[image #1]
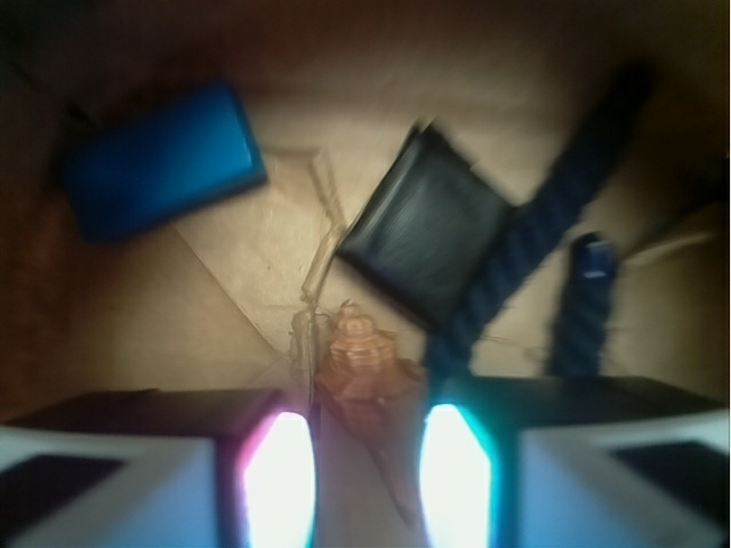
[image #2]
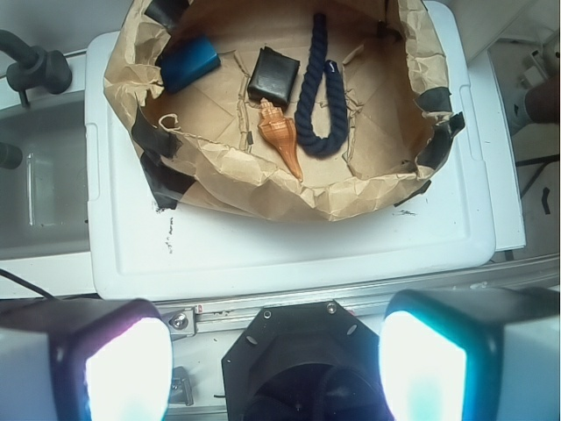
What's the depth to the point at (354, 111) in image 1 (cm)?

~13.1cm

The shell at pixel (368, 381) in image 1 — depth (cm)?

~11.4cm

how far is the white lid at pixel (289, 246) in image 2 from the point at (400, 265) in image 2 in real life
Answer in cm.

~11.0cm

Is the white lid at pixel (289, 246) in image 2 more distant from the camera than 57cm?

no

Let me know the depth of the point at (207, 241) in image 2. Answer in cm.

~28.8cm

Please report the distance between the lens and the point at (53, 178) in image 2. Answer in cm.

~30.4cm

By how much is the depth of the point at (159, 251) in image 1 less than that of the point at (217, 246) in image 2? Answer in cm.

15.7cm

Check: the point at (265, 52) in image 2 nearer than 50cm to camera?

yes

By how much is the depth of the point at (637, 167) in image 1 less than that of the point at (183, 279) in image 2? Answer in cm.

15.4cm

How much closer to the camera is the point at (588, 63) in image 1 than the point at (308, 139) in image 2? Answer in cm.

17.1cm

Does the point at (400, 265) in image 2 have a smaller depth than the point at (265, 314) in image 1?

no

